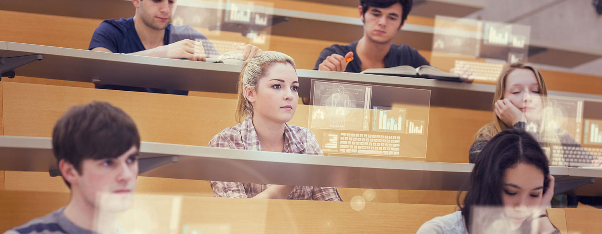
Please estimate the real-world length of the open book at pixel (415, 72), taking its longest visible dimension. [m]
0.37
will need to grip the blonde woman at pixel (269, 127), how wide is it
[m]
0.35
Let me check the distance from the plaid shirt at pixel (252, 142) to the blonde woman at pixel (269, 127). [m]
0.09
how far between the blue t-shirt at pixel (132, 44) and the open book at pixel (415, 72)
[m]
1.07
